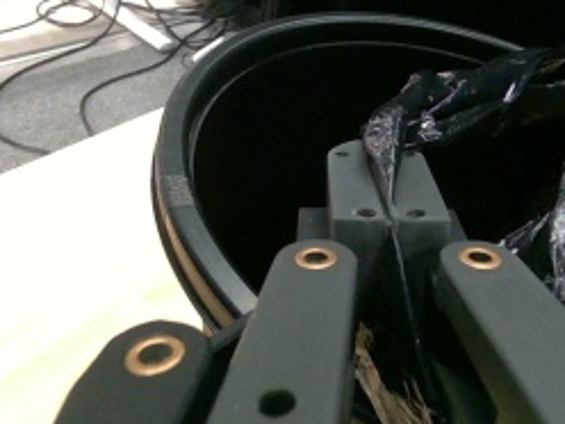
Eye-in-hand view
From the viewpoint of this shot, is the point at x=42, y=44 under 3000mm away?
Yes

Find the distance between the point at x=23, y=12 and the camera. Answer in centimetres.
200.1cm

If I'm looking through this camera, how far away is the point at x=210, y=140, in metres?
0.212m

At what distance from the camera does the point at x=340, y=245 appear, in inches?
3.2in

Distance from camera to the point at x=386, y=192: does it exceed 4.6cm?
Yes

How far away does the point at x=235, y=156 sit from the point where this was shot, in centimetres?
24.6cm

